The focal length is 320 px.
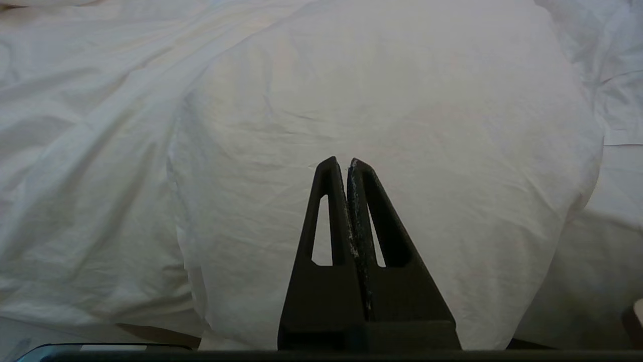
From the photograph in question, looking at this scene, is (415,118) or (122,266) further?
(122,266)

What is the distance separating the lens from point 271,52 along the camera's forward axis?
0.32 metres

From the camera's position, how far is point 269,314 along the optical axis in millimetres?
298

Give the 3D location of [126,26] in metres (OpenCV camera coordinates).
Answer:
(-0.324, -0.254, 0.529)

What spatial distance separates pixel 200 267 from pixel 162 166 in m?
0.11

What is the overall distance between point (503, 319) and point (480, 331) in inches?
0.96

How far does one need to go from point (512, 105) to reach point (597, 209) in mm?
132

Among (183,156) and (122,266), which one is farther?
(122,266)

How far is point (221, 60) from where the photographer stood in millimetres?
308

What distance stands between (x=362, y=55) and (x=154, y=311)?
0.39m

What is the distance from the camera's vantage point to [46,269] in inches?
14.60

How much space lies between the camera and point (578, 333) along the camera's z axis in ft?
1.23

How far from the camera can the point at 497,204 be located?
0.864 ft

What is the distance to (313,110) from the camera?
0.29 m

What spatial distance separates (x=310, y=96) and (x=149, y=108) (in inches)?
7.40

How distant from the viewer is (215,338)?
37.4 cm

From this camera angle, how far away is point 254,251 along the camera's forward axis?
11.32 inches

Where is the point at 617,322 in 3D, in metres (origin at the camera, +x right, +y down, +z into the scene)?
(0.314, 0.150, 0.344)

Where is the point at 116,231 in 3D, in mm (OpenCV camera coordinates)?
(-234, 56, 363)

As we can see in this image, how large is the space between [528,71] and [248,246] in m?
0.31
